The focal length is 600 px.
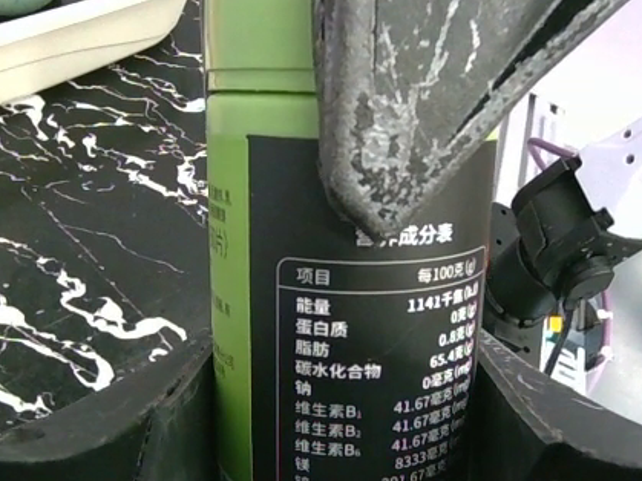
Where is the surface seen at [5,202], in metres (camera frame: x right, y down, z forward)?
(-0.224, -0.027, 0.434)

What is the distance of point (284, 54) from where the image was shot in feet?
0.273

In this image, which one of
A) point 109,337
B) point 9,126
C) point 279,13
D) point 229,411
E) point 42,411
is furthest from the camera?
point 9,126

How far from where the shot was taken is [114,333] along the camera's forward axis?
0.406 m

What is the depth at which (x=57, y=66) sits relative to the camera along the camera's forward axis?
0.480 meters

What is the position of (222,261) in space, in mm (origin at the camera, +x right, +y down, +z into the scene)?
(-16, 3, 99)

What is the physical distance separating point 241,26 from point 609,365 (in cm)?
53.1

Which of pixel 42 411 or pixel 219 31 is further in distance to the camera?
pixel 42 411

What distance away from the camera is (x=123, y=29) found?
50.1 cm

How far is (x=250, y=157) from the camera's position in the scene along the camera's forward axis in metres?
0.089

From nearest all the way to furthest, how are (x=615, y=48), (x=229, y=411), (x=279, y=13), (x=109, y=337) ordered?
(x=279, y=13) < (x=229, y=411) < (x=109, y=337) < (x=615, y=48)

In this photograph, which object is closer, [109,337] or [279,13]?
[279,13]

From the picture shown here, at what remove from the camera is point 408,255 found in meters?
0.087

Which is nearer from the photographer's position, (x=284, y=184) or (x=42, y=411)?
(x=284, y=184)

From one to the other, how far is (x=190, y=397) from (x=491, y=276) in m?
0.425

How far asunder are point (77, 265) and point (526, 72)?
40.2cm

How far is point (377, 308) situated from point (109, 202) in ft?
1.345

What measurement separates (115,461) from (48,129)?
46.6cm

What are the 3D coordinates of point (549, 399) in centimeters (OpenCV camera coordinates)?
(3.5, 2.4, 8.9)

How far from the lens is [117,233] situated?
1.468ft

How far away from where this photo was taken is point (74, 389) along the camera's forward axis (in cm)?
37.8

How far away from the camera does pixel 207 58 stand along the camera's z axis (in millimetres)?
96

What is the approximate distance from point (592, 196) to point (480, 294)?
327 mm
